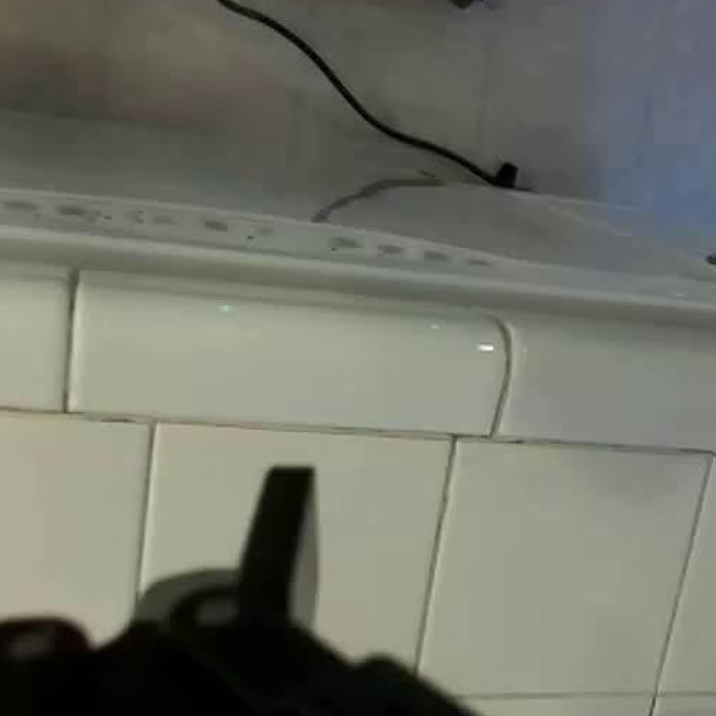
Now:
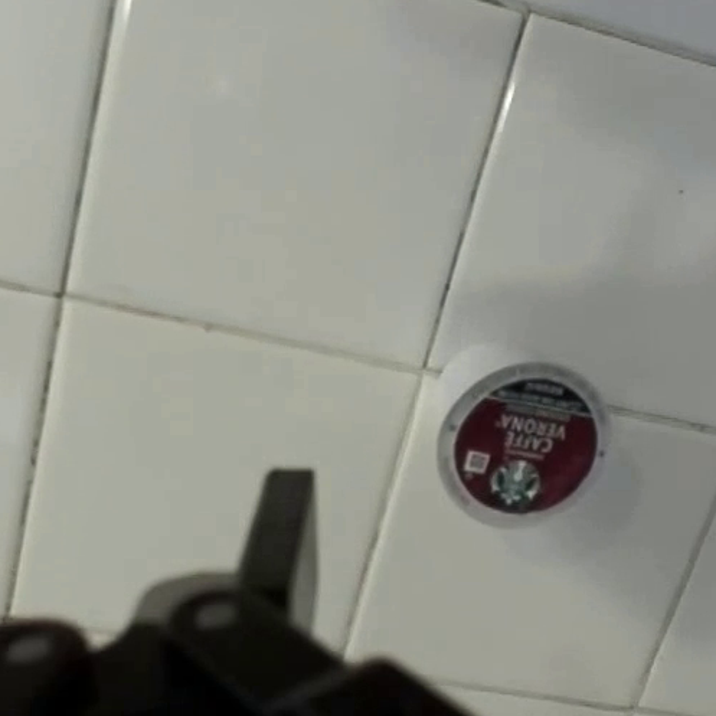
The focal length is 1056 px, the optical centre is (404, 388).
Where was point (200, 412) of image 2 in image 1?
out of view
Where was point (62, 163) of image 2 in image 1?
out of view
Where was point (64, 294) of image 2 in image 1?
out of view
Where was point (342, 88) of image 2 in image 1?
[7, 505]
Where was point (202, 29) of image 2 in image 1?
out of view
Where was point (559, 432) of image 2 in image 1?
out of view
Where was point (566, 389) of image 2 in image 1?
out of view
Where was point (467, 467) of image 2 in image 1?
out of view
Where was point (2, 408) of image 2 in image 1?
out of view
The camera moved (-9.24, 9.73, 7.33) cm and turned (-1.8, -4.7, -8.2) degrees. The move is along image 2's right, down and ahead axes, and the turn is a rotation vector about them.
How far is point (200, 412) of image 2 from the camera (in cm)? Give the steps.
In image 1: out of view, so can't triangulate
Depth ≈ 33.2 cm
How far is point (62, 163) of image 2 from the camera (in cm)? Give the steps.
In image 1: out of view, so can't triangulate
Depth ≈ 30.0 cm
